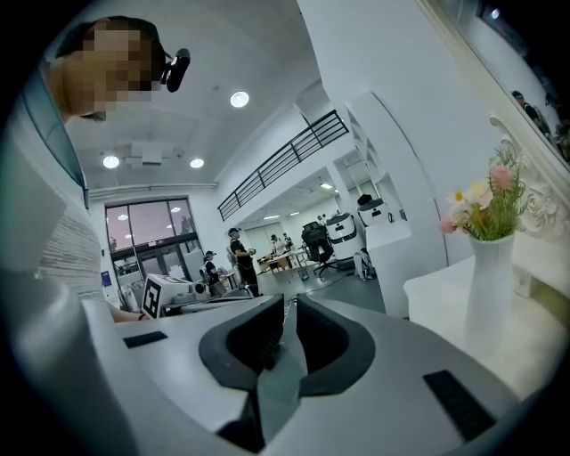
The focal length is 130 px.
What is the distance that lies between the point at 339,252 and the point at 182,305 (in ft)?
8.90

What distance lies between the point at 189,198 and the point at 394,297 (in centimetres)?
683.0

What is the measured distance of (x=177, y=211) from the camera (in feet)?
15.44

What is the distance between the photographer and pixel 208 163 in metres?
4.55

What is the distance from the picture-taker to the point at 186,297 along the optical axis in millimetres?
162

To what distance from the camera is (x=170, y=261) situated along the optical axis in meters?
3.95

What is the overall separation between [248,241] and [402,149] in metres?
5.85

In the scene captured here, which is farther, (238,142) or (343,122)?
(238,142)

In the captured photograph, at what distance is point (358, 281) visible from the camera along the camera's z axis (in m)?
1.93

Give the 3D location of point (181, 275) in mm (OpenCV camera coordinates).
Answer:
(-3934, 1747, 4054)

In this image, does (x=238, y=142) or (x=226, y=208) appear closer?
(x=238, y=142)

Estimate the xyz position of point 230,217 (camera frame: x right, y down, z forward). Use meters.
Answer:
(-2.392, -0.447, 5.329)

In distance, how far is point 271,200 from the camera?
4.14m

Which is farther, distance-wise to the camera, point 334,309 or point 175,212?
point 175,212

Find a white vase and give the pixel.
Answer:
(490, 286)

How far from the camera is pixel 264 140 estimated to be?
3.97 metres

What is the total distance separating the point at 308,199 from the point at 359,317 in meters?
4.94

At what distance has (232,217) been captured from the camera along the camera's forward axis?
5.24 metres
